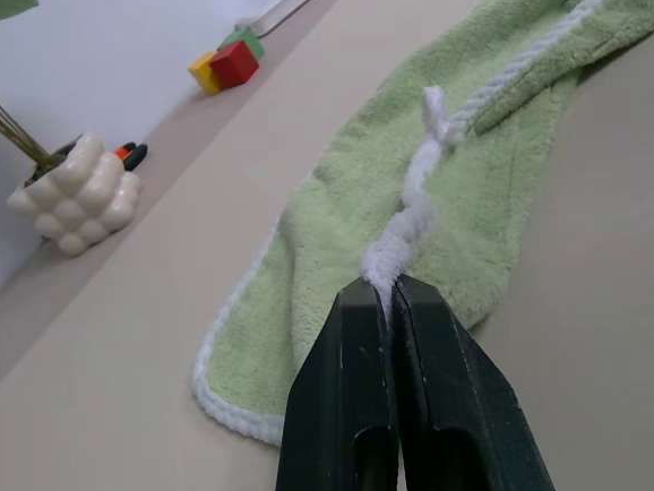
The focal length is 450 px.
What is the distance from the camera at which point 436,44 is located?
0.951 feet

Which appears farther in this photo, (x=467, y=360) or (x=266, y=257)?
(x=266, y=257)

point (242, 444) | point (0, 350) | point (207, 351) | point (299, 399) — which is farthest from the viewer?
point (0, 350)

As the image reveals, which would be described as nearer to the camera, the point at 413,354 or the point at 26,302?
the point at 413,354

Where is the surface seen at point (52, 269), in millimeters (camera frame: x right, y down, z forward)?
(-289, 26, 474)

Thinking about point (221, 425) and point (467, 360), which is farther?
point (221, 425)

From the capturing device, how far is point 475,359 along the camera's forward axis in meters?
0.067

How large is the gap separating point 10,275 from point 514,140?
0.563 meters

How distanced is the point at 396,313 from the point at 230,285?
0.207m

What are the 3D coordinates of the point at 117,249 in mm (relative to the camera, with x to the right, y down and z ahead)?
(-196, 4, 422)

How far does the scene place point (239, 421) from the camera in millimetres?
193

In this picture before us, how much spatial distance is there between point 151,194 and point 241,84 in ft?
0.644

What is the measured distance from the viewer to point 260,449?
0.588ft

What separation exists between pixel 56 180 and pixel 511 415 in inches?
18.25

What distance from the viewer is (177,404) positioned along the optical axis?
22.4 cm

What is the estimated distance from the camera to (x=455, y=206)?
0.610 ft

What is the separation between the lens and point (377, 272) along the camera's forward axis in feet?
0.304

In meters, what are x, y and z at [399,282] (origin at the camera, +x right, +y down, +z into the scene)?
(0.014, 0.007, 0.086)

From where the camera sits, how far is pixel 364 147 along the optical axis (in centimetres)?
28.2

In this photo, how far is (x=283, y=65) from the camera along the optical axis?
1.766ft

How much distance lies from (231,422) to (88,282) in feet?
0.894

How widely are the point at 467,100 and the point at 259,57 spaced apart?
0.453 meters

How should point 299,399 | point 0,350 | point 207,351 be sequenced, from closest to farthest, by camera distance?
point 299,399 → point 207,351 → point 0,350
